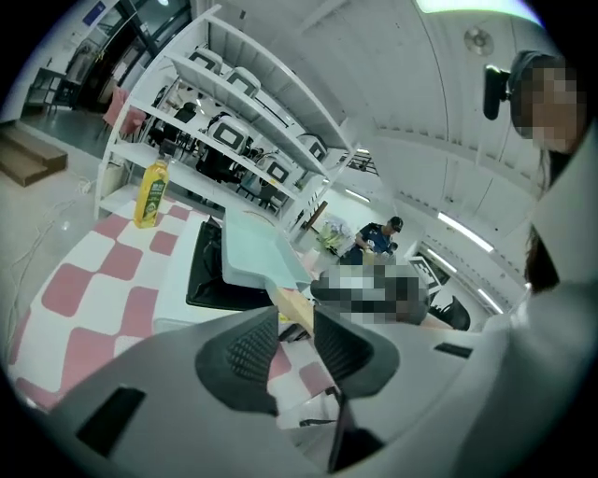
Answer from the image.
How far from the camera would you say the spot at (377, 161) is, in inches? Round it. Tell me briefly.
The estimated depth of the spot at (377, 161) from the camera is 98 in.

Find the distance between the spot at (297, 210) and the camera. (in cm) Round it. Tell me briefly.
The range from the camera to the spot at (297, 210) is 198 cm.

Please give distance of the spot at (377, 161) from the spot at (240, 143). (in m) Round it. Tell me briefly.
The estimated distance from the spot at (240, 143) to the spot at (377, 161) is 2.70 m.

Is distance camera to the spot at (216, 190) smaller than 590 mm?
nope

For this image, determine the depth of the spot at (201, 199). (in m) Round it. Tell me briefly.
The z-distance from the camera to the spot at (201, 199) is 1.68 m.

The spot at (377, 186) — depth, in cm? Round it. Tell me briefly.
Along the camera's viewing axis, the spot at (377, 186) is 417 cm out.

